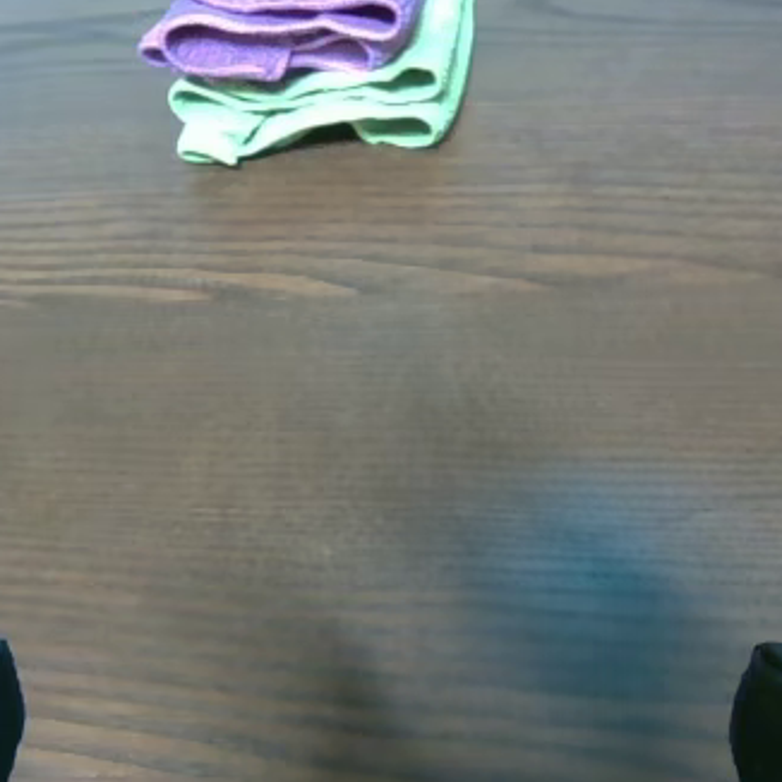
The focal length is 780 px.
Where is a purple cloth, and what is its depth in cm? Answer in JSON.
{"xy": [257, 22], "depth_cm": 34.6}
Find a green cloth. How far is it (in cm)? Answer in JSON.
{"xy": [396, 101], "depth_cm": 36.1}
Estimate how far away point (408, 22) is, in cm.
34.7
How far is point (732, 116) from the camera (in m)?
0.37
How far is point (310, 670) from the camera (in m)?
0.22
